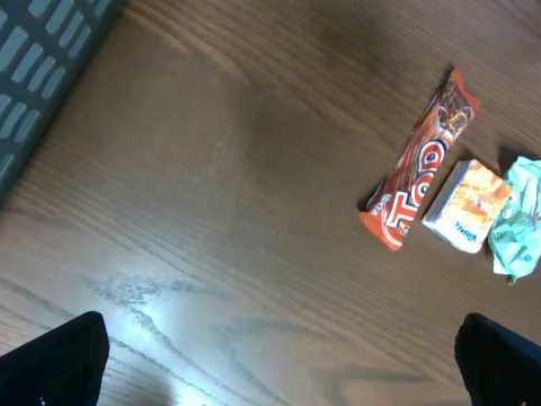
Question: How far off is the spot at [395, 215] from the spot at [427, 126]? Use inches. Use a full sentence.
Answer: The distance from the spot at [427, 126] to the spot at [395, 215] is 3.7 inches.

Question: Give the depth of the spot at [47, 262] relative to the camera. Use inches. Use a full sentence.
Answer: The z-distance from the camera to the spot at [47, 262] is 12.4 inches.

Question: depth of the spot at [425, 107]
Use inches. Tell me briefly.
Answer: The depth of the spot at [425, 107] is 14.0 inches.

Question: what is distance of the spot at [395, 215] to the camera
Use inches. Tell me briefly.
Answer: The depth at the spot at [395, 215] is 12.9 inches.

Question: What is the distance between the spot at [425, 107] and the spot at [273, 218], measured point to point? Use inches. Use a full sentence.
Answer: In the real scene, the spot at [425, 107] and the spot at [273, 218] are separated by 7.3 inches, point to point.

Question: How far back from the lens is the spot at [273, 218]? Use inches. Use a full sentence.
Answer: Seen from the camera, the spot at [273, 218] lies at a depth of 13.3 inches.

